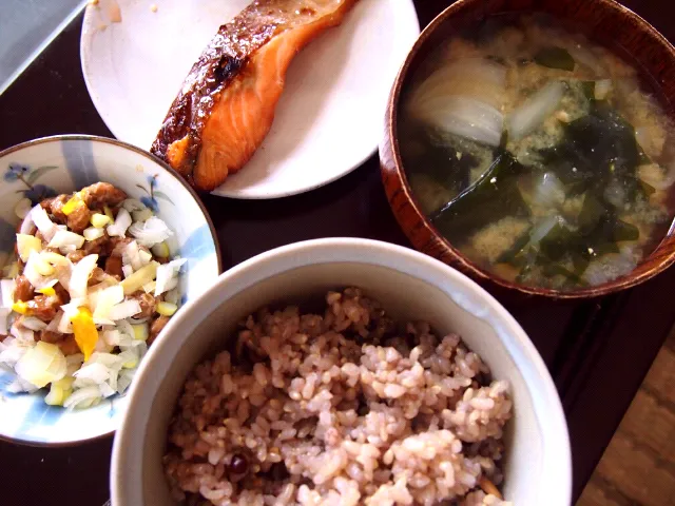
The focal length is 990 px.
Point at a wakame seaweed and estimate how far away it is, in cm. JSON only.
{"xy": [484, 200], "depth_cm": 38.8}
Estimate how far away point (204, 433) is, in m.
0.328
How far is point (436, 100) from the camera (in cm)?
39.5
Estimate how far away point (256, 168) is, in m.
0.431
